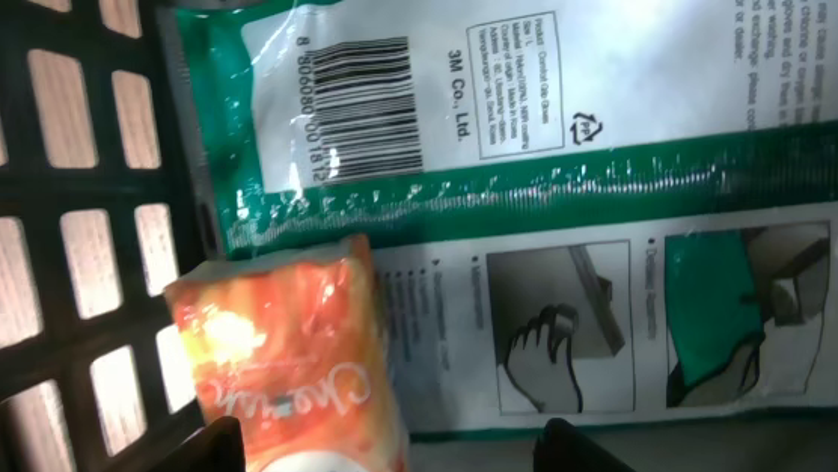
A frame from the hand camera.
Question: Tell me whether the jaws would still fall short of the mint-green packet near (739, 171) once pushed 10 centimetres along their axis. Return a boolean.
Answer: False

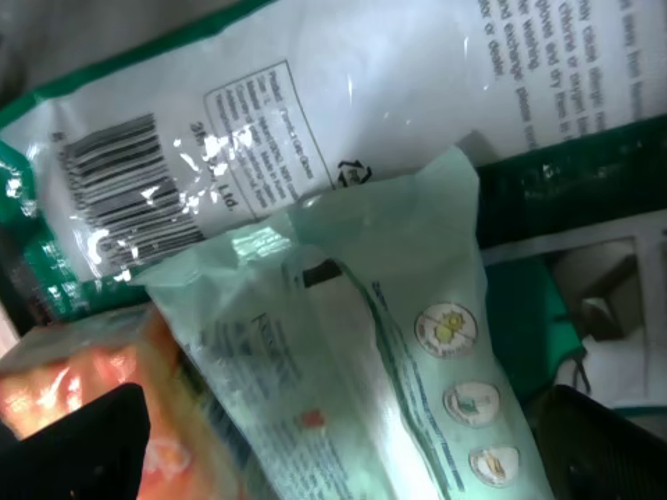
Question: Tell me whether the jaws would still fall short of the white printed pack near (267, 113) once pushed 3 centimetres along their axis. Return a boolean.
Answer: True

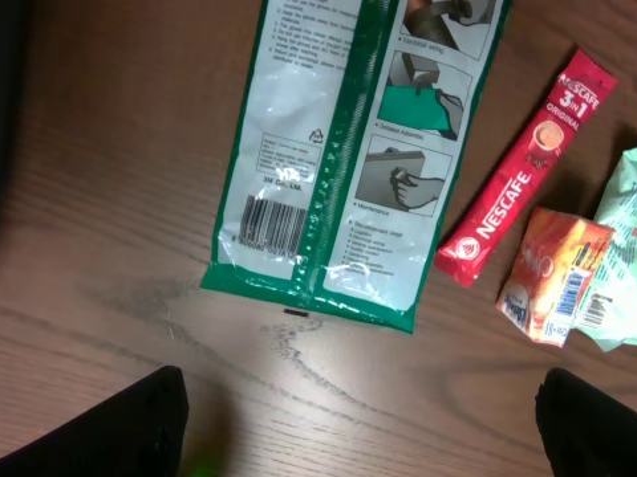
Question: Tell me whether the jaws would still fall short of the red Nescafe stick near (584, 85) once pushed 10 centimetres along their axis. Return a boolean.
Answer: True

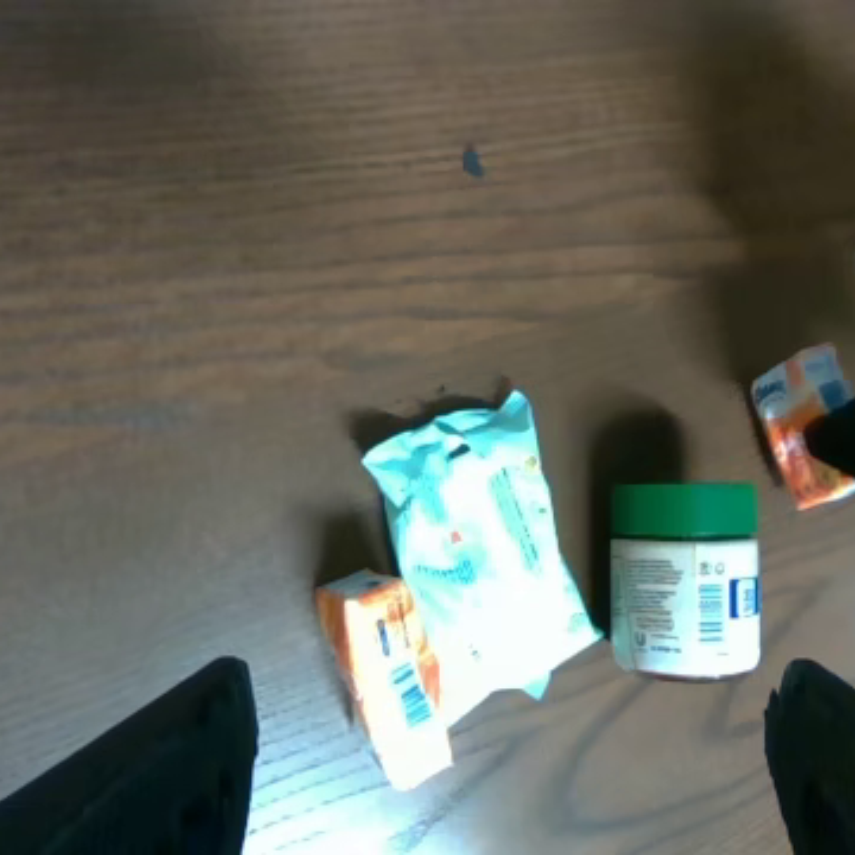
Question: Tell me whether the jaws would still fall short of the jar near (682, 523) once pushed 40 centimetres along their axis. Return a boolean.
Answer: False

